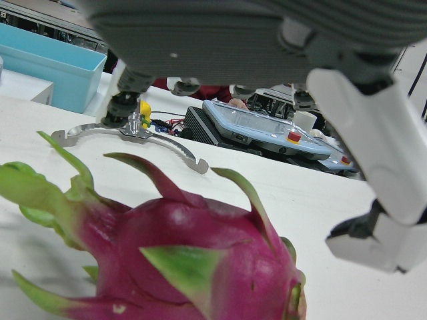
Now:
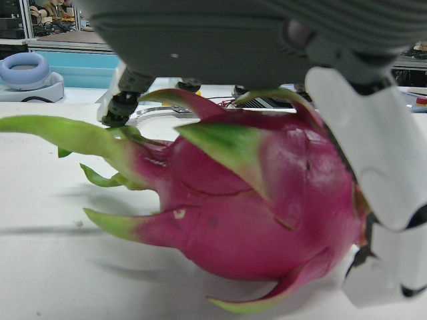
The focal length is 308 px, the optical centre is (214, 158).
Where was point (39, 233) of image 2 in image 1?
out of view
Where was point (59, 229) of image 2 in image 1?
out of view
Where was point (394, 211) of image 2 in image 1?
on the gripper
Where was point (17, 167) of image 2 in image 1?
out of view
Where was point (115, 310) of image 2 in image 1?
out of view
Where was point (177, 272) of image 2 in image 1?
out of view
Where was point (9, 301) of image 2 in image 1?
out of view
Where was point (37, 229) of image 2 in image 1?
out of view
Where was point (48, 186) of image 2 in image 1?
out of view
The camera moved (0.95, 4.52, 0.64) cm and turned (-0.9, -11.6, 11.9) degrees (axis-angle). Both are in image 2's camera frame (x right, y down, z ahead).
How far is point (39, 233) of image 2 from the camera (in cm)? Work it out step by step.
Same point in image 1: out of view, so can't triangulate
Depth ~ 21.5 cm
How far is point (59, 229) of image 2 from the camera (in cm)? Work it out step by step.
Same point in image 1: out of view, so can't triangulate
Depth ~ 22.1 cm
